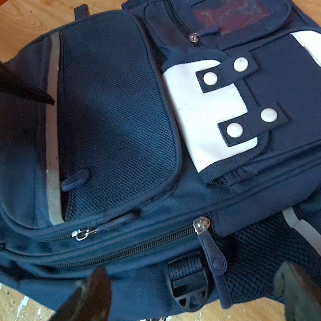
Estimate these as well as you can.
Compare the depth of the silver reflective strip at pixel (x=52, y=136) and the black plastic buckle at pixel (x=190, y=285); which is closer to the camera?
the black plastic buckle
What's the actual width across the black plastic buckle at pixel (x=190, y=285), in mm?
31 mm
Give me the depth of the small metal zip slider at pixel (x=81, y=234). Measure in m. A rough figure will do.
0.18 m
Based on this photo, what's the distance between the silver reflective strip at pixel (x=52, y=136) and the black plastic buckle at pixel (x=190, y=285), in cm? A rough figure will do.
17 cm
